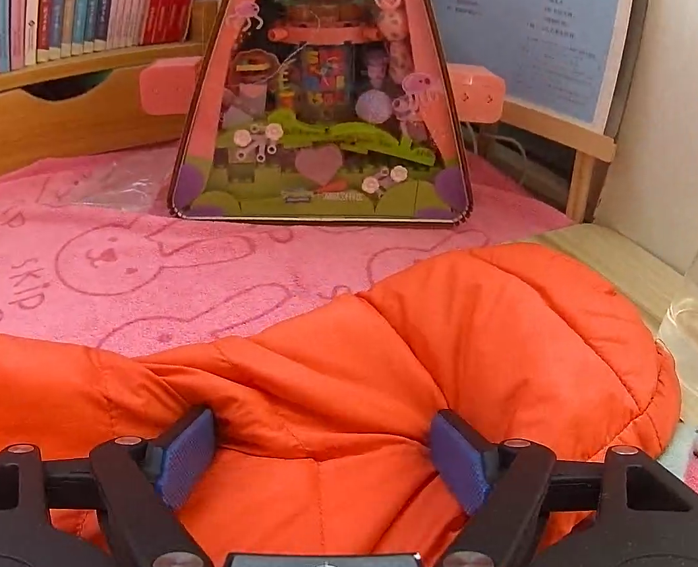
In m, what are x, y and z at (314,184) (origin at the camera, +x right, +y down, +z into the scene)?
(-0.020, -0.058, 0.287)

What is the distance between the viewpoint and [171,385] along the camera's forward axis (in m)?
0.132

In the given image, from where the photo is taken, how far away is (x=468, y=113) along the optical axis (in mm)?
293

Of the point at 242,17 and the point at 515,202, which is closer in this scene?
the point at 242,17

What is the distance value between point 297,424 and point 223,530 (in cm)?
4.1

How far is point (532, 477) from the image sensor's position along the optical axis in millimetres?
79

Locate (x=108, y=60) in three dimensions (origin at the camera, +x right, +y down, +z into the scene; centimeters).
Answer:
(-19.2, -18.3, 33.9)

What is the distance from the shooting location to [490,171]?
0.380 meters

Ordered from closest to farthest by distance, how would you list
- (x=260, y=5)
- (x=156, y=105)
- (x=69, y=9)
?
(x=260, y=5) < (x=156, y=105) < (x=69, y=9)

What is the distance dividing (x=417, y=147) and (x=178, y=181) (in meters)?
0.141

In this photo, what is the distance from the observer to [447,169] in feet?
0.941

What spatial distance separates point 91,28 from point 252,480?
0.403m

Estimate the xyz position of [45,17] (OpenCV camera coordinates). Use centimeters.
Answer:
(-25.3, -23.0, 31.8)

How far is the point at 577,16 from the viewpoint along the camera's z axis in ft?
0.887

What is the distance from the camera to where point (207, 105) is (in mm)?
257

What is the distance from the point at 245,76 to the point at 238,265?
0.347 ft

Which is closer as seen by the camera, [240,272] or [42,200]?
[240,272]

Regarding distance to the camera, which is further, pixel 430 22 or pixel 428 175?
pixel 428 175

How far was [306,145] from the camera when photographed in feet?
0.909

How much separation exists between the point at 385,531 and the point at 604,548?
0.298 feet

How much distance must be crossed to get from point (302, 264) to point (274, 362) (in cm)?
11.6

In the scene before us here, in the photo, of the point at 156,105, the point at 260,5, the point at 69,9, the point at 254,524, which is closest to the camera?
the point at 254,524

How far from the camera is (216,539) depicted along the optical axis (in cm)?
12.5
